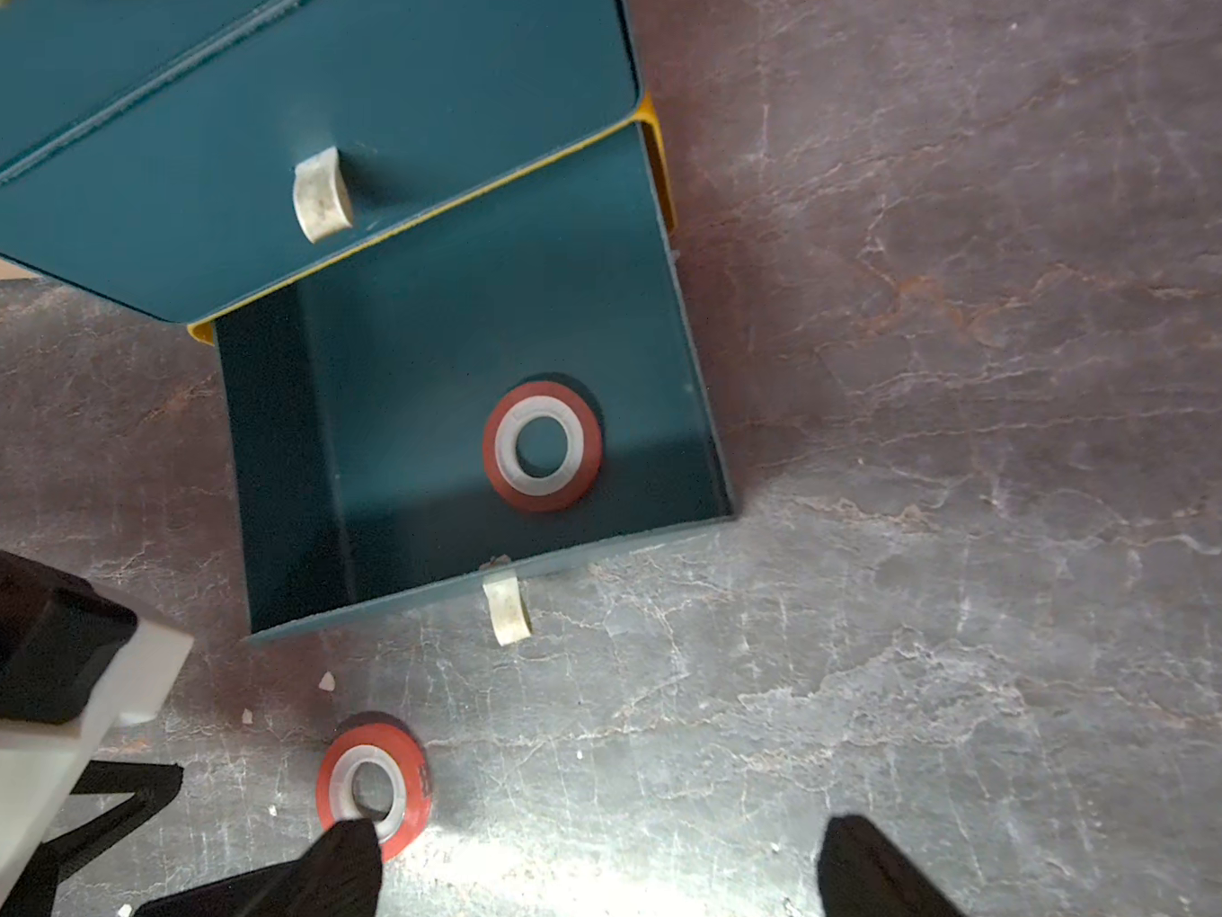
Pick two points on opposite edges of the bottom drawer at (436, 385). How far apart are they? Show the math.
Actual size ≈ 19.2 cm
Opposite edges: (232, 435), (686, 325)
Size in pixels = √((686 − 232)² + (435 − 325)²) = 467 px
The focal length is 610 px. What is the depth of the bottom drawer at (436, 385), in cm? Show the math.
Distance from the camera = focal length × actual size / size in pixels = 610 × 19.2 / 467 = 25.1 cm
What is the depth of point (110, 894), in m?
0.309
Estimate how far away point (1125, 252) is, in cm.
21.8
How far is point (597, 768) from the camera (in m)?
0.251
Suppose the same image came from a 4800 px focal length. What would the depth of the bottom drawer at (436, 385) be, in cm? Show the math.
Distance from the camera = focal length × actual size / size in pixels = 4800 × 19.2 / 467 = 197.3 cm
